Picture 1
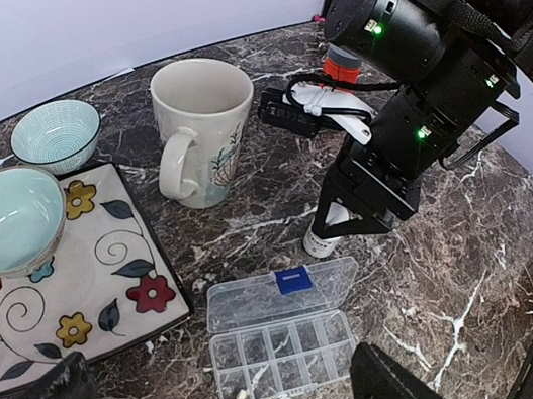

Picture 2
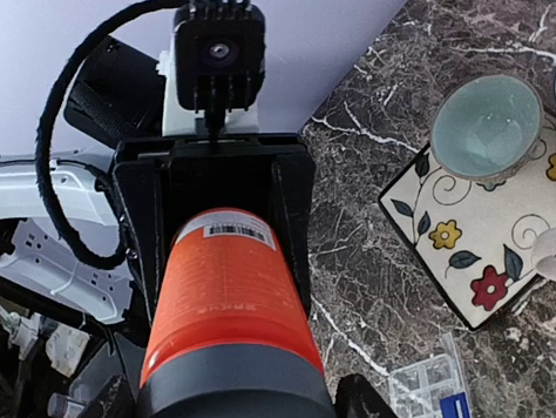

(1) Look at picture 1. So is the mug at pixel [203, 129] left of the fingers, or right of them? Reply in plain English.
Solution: Left, I think.
